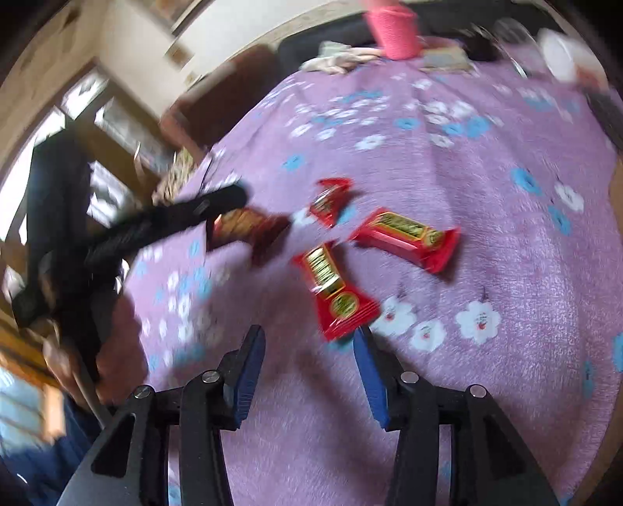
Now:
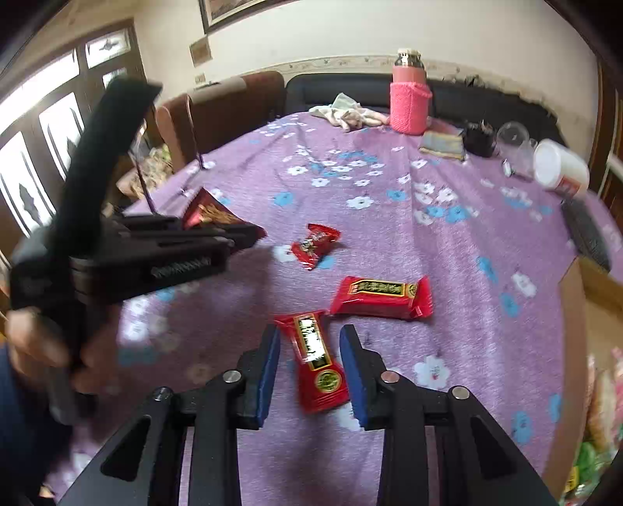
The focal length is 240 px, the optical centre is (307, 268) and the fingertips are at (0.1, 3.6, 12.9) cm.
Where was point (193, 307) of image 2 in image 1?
[229, 297]
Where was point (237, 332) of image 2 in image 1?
[270, 311]
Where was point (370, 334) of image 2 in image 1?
[403, 285]
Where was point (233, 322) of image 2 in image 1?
[265, 302]
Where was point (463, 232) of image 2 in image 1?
[490, 146]
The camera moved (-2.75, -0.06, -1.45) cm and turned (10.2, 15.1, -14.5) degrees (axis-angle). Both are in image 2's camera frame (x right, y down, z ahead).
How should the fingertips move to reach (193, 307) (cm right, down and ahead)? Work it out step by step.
Match in image 1: (229, 297)
Lens distortion: too large to triangulate
Estimated depth ≈ 18.0 cm
Right of the camera ≈ -9.4 cm
Down from the camera ≈ 3.2 cm
From the fingertips = (right, down, depth) - fingertips = (-9.4, 3.2, 18.0) - (0.1, 3.6, 12.9) = (-9.5, -0.4, 5.1) cm
Would the fingertips close on that exact spot? no
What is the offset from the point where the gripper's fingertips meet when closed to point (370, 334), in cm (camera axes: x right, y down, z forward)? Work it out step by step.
Match in image 1: (403, 285)
Lens distortion: small
With the camera's turn undone = (403, 285) rotated by (-10.2, -15.1, 14.5) degrees = (325, 342)
Shift in x = 325 - 370 = -45 px
Pixels from centre = 325 - 307 = 18 px
Depth = (focal length × move right - pixels from centre × move ahead) / shift = (240 × (-2.75) - 18 × (-1.45)) / (-45) = (-660 - (-26.1)) / (-45) = -633.9 / (-45) = 14.1 cm
Right of the camera ≈ 3.9 cm
Down from the camera ≈ 4.1 cm
From the fingertips = (right, down, depth) - fingertips = (3.9, 4.1, 14.1) - (0.1, 3.6, 12.9) = (3.8, 0.5, 1.2) cm
Would the fingertips close on that exact spot? maybe
